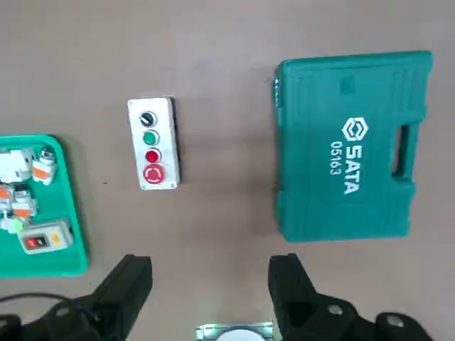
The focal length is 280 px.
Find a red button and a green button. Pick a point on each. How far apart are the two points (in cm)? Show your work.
Red button: pixel (153, 172), depth ≈ 50.1 cm
Green button: pixel (151, 136), depth ≈ 48.8 cm
Difference across the image ≈ 6.3 cm
Depth difference = 50.1 - 48.8 = 1.3 cm
Total distance = √(difference across the image² + depth difference²) = √(6.3² + 1.3²) = 6.4 cm
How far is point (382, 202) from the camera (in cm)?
51.7
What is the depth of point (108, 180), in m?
0.598
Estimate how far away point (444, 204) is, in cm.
59.2
